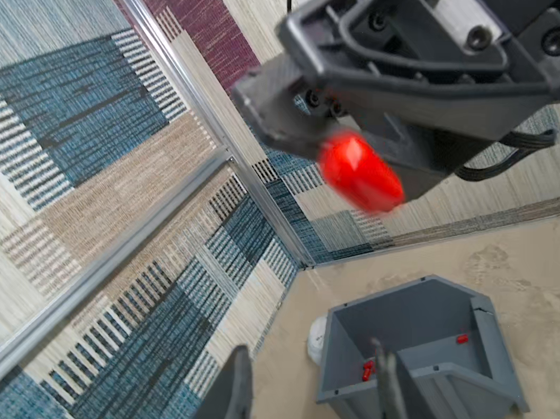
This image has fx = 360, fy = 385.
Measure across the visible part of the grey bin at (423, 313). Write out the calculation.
Real size ≈ 25.9 cm
Edges: (316, 399), (501, 337)
Size in the image = √((501 - 316)² + (399 - 337)²) = 195 px
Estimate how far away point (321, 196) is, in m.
0.918
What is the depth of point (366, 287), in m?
0.782
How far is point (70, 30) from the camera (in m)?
0.690
